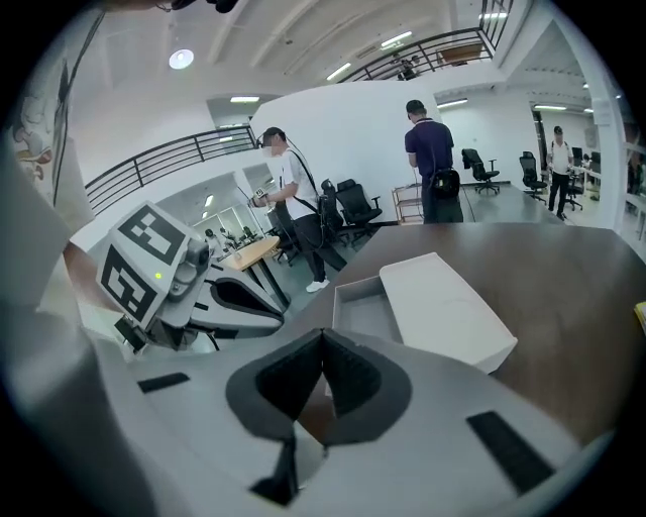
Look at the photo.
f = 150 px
Operator: How much extra depth does the spot at (252, 247) have over the box located at (444, 309)?
Robot: About 1.52 m.
Operator: Identify whichever of the spot at (337, 322) and the spot at (444, 235) lies farther from the camera.
Robot: The spot at (444, 235).
Operator: Depth to the spot at (241, 169), please.
Robot: About 3.50 m.
